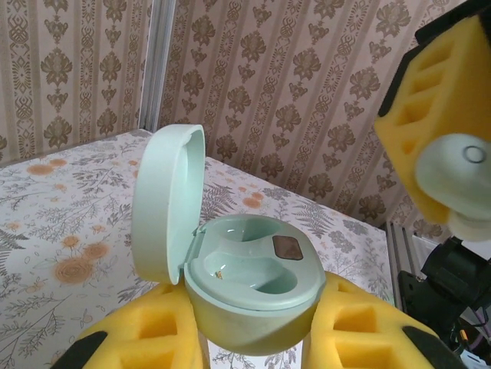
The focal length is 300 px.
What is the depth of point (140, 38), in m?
0.759
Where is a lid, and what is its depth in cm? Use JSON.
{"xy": [167, 196], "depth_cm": 6.2}
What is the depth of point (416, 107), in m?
0.087
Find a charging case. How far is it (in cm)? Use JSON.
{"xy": [251, 268], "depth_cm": 8.6}
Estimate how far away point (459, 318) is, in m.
0.486
